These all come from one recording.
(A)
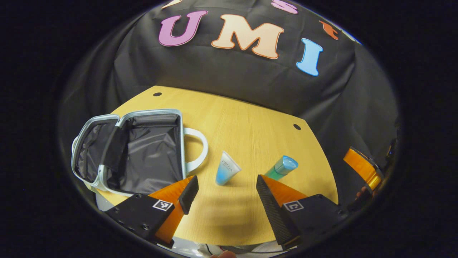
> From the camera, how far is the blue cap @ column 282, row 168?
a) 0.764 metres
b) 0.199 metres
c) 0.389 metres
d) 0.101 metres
b
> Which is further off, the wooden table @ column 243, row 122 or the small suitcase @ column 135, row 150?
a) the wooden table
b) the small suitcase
a
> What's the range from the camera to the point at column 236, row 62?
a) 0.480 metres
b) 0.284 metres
a
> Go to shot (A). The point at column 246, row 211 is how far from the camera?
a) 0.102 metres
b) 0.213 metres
b
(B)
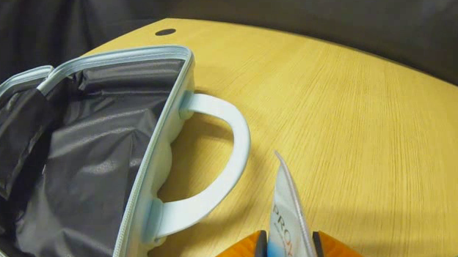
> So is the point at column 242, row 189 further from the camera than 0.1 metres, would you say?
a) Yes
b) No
a
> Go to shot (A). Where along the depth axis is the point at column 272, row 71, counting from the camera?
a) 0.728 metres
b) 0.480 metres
b
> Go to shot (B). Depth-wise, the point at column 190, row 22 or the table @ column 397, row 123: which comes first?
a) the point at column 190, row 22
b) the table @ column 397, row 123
b
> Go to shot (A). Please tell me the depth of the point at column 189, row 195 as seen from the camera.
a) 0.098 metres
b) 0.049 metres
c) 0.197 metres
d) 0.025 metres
a
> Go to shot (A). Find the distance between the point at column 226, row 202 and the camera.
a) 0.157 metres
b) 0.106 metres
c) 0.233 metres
c
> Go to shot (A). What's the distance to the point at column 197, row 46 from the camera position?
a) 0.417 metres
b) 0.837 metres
a
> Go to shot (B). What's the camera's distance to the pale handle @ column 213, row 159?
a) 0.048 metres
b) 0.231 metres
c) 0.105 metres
b
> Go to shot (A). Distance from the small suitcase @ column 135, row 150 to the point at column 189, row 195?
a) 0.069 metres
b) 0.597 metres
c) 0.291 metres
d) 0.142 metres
c
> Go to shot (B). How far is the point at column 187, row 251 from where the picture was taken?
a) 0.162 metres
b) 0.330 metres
a
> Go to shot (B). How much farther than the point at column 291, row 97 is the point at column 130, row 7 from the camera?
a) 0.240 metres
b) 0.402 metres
b
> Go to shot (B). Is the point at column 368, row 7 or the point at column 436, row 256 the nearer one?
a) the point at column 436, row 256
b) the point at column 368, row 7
a
